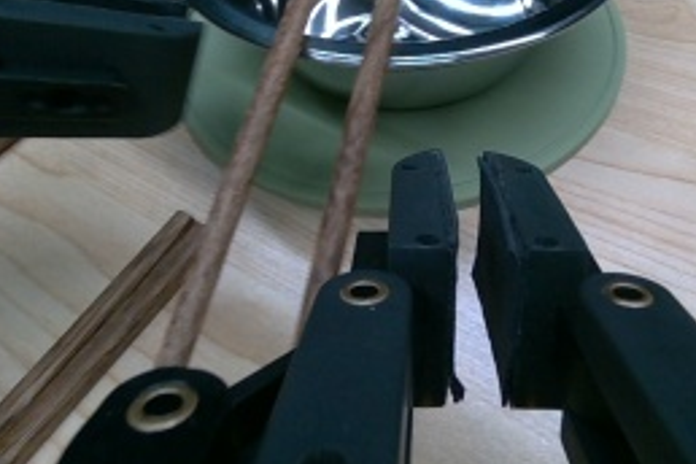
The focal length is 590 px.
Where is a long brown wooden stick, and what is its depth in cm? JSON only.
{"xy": [17, 430], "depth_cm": 13.2}
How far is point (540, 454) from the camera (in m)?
0.131
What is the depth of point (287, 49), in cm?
13.6
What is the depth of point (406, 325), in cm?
5.5
